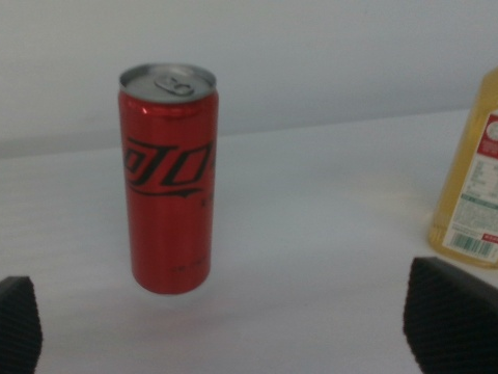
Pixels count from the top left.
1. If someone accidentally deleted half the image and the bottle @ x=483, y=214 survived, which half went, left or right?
Left.
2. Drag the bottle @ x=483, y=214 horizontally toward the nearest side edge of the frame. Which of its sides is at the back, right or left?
Left.
